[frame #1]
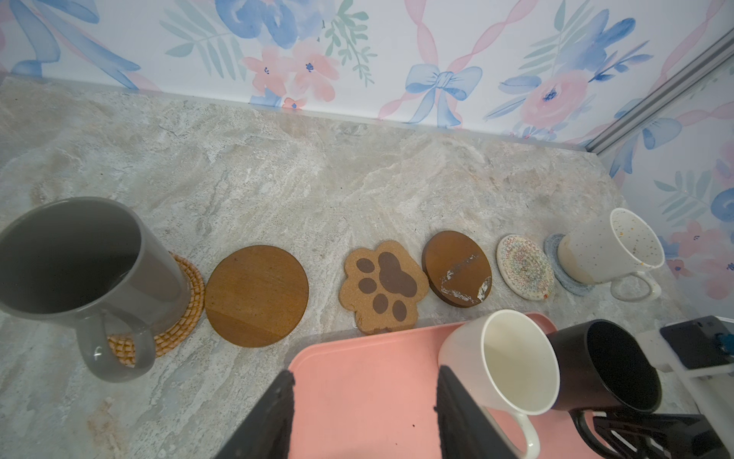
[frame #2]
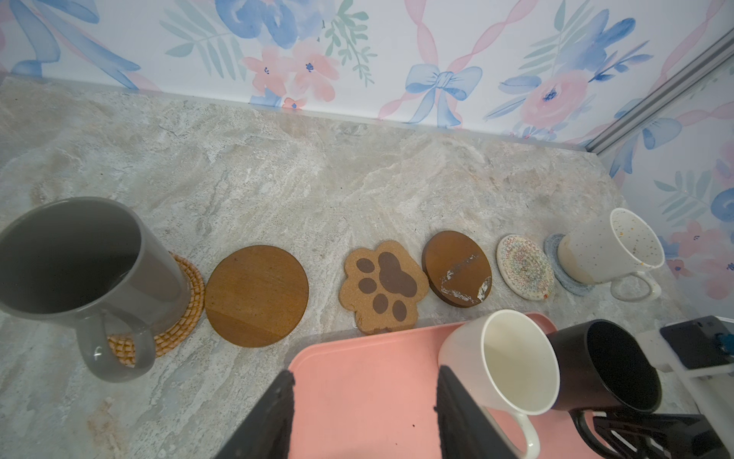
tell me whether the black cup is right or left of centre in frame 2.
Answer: right
